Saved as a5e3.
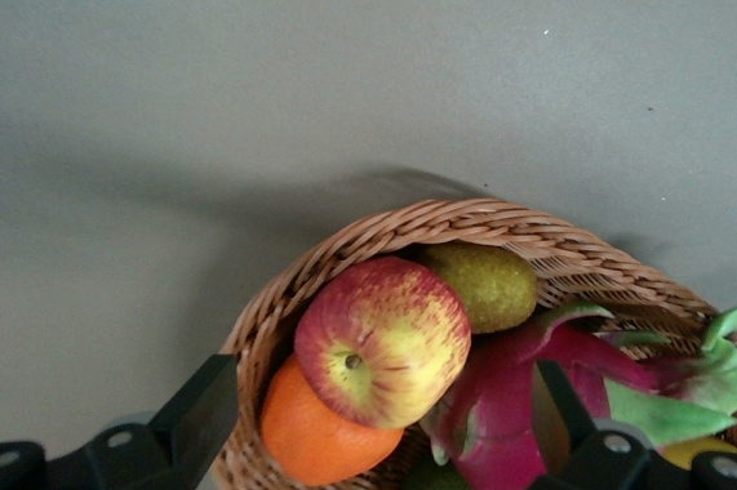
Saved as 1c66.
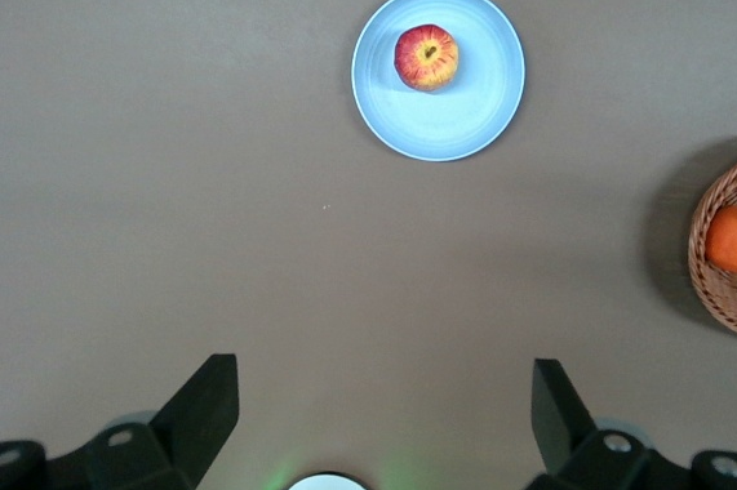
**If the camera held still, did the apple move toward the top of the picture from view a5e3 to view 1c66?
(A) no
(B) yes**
B

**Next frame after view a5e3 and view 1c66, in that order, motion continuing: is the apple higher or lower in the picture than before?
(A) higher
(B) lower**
A

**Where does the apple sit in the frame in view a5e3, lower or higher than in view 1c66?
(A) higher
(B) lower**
B

